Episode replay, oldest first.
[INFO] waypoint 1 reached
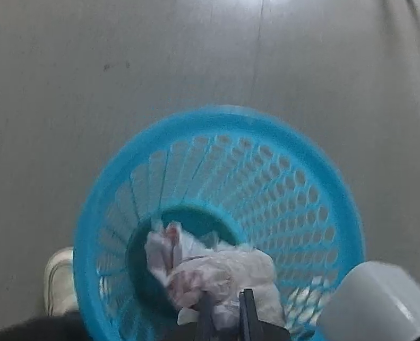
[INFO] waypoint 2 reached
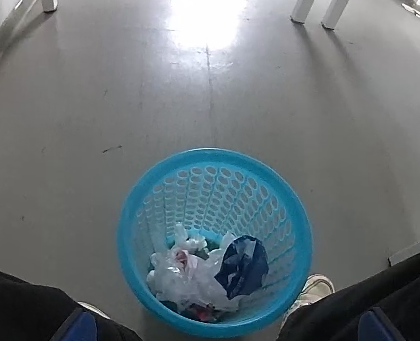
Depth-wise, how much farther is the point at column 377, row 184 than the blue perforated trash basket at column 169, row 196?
About 33.1 centimetres.

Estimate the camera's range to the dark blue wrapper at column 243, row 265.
About 51.4 centimetres.

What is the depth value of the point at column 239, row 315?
About 51.0 centimetres.

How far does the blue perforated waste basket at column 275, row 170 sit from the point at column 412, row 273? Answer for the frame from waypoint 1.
About 50.5 centimetres.

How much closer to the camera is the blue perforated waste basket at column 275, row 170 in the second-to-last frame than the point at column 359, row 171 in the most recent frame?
52.1 centimetres.

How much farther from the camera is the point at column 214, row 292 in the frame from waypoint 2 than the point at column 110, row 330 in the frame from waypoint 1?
30.2 centimetres.

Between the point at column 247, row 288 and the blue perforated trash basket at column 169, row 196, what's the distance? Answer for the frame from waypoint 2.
About 20.1 centimetres.

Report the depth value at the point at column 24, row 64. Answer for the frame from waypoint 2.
About 91.0 centimetres.

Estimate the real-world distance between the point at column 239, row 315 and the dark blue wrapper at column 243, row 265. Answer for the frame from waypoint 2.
About 8.9 centimetres.

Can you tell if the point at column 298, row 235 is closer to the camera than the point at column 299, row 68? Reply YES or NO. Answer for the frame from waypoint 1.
YES.

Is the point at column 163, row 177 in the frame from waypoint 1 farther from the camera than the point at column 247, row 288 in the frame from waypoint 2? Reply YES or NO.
NO.

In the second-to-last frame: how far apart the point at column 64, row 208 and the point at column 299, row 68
About 54.6 centimetres.

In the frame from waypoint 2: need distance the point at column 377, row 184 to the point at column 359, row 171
About 6.9 centimetres.

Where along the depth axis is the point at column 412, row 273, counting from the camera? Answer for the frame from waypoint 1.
About 60.3 centimetres.

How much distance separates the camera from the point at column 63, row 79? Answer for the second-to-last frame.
About 53.8 centimetres.

